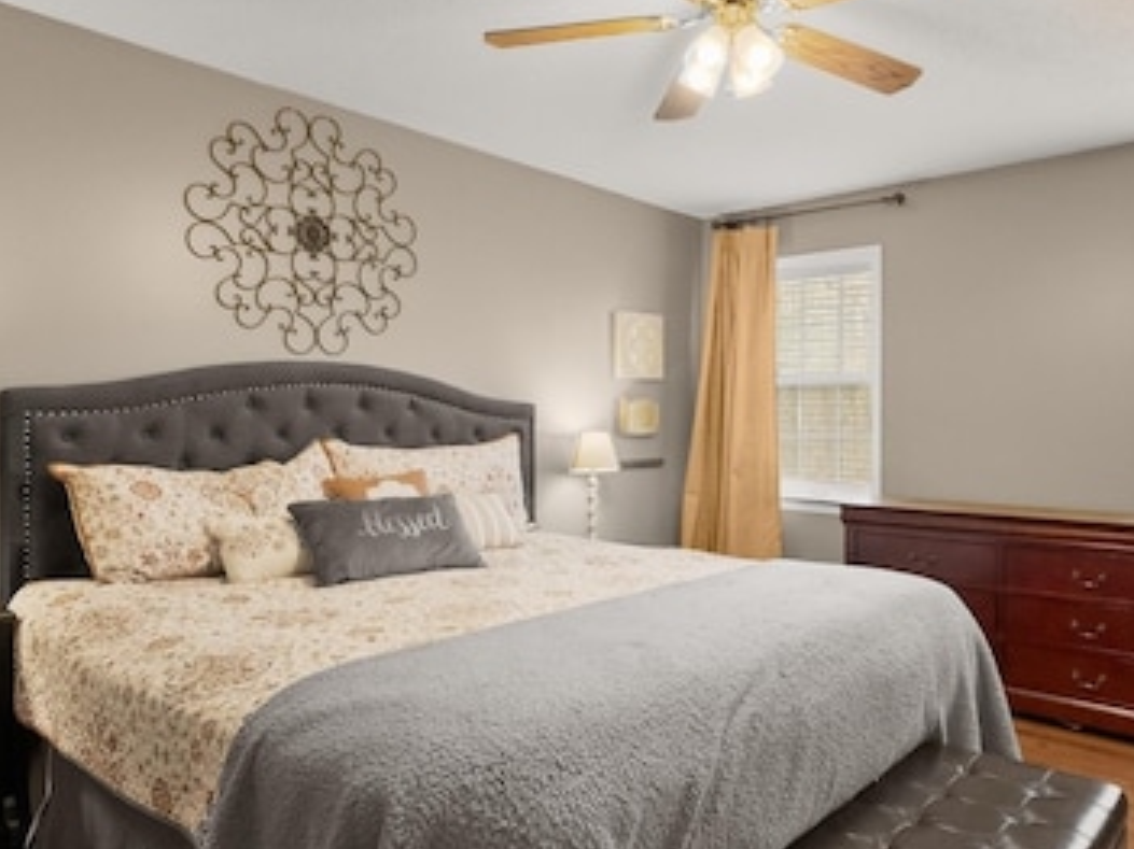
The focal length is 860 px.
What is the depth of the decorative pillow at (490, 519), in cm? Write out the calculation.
Edge pixels: (461, 518), (524, 519)
Physical span ≈ 23.6 cm
Span in the image = √((524 − 461)² + (519 − 518)²) = 63 px
Depth = focal length × physical span ÷ span in the image = 860 × 23.6 ÷ 63 = 322.2 cm
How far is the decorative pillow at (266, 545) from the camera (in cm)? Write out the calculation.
Edge pixels: (217, 553), (307, 553)
Physical span ≈ 27.0 cm
Span in the image = 307 − 217 = 90 px
Depth = focal length × physical span ÷ span in the image = 860 × 27.0 ÷ 90 = 258.0 cm
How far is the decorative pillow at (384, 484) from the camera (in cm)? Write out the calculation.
Edge pixels: (323, 489), (428, 481)
Physical span ≈ 36.6 cm
Span in the image = √((428 − 323)² + (489 − 481)²) = 105 px
Depth = focal length × physical span ÷ span in the image = 860 × 36.6 ÷ 105 = 299.8 cm
